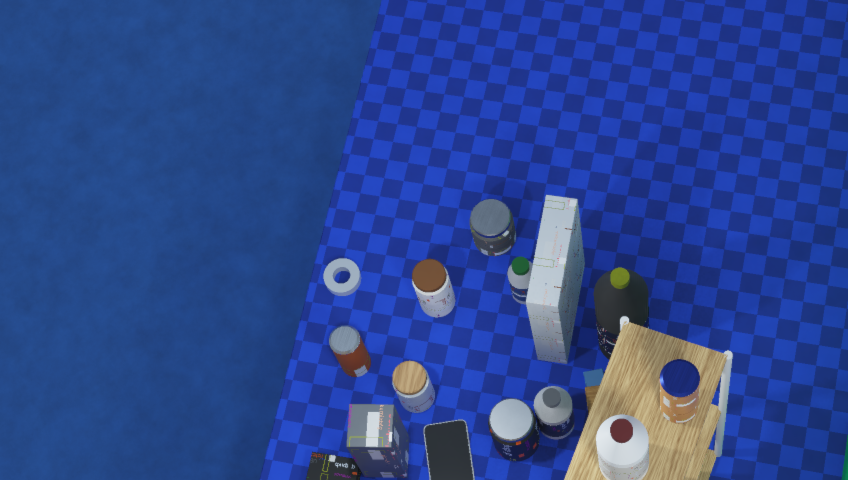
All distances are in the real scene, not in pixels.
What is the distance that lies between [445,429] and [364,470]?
0.159 metres

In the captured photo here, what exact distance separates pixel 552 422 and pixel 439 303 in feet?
0.981

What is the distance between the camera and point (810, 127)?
3.202m

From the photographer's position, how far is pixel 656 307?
3.111m

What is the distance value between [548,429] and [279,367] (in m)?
1.173

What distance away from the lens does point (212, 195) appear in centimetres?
422.2

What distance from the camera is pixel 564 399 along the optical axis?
2.948m

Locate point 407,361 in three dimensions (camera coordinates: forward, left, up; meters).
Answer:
(3.009, 0.028, -0.205)

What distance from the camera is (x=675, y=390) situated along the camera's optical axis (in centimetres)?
237.0

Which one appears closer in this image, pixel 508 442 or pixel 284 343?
pixel 508 442

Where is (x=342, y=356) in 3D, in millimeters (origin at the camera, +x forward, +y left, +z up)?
(3022, 138, -197)

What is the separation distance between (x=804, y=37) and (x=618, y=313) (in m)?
0.746

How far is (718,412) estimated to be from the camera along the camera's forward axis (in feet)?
9.034

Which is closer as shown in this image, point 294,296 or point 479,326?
point 479,326

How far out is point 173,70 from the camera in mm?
4362

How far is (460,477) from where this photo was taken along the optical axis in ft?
9.946

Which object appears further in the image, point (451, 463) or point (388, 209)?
point (388, 209)
